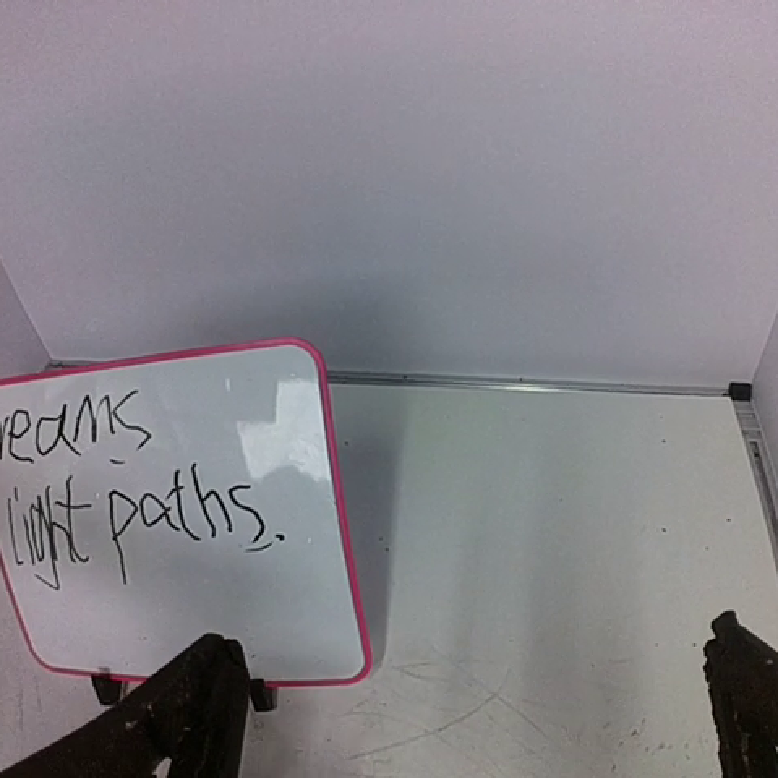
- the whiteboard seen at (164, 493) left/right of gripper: left
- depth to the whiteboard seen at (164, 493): 38 centimeters
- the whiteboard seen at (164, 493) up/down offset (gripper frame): down: 15 centimeters
